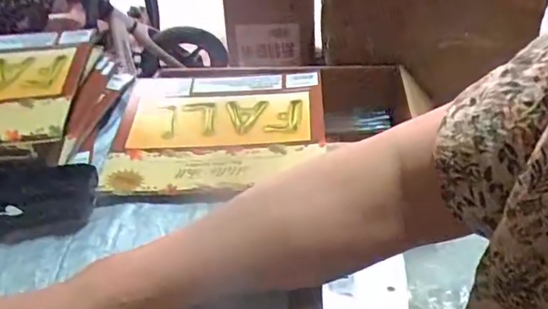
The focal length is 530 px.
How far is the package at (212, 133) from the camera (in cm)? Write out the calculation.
Edge pixels: (105, 161), (325, 150)
Real size ≈ 20.7 cm
Apparent size = √((325 - 105)² + (161 - 150)²) = 220 px
Distance = focal length × real size / apparent size = 530 × 20.7 / 220 = 49.9 cm
